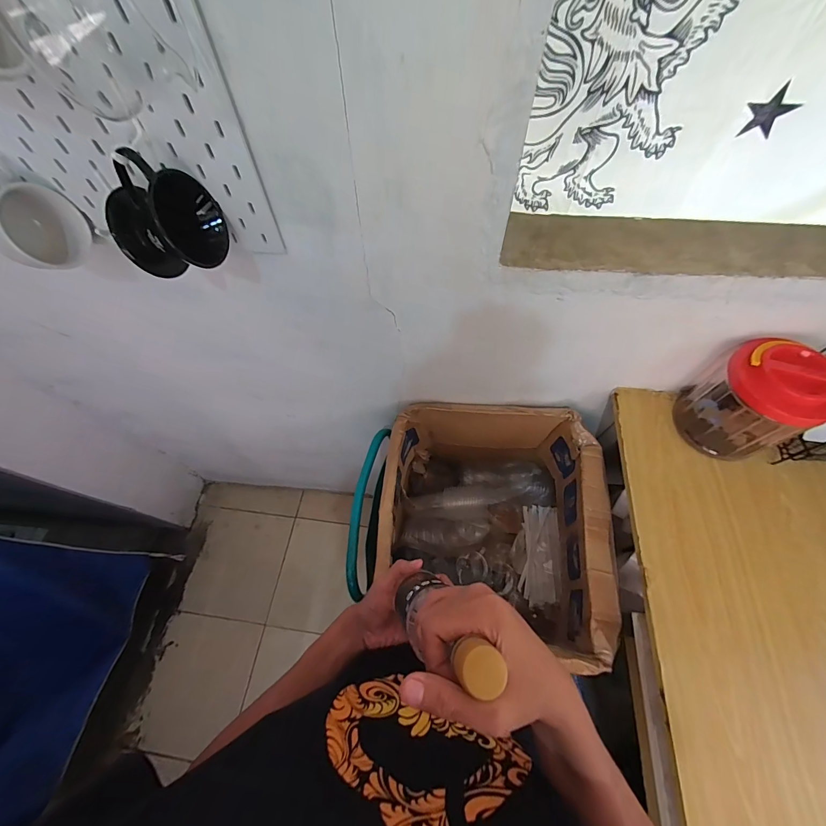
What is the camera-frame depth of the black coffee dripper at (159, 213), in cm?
39.5
